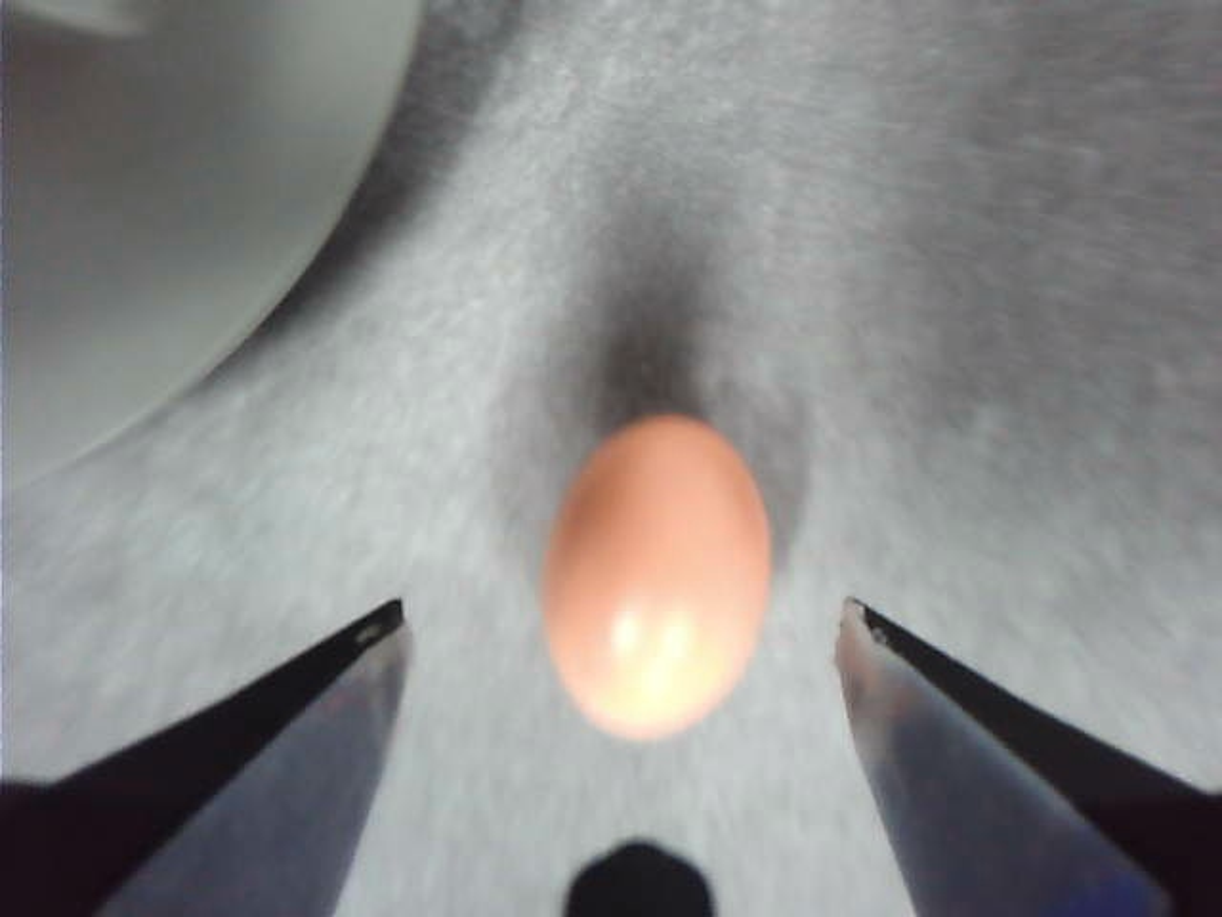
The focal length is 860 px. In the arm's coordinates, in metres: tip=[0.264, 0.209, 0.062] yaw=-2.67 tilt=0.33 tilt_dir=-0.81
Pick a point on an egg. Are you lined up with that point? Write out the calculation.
Egg: pixel (661, 574)
Going straight down, the gripper lands at: (633, 600)
Gap right in the image ≈ 0.005 m
Gap up in the image ≈ 0.004 m
Image right, in the arm's axes = (cos(yaw), sin(yaw)) = (cos(-2.67), sin(-2.67)) = (-0.891, -0.454)
Image up, in the arm's axes = (-sin(yaw), cos(yaw)) = (0.454, -0.891)
Move = gap right * image right + gap up * image up = 0.005 * (-0.891, -0.454) + 0.004 * (0.454, -0.891) = (-0.003, -0.006) m
Target = tip + move = (0.264, 0.209) + (-0.003, -0.006) = (0.261, 0.203) m
Length of the move = sqrt((-0.003)^2 + (-0.006)^2) = 0.007 m
Lined up (within 0.02 m)? 0.007 < 0.02, so yes
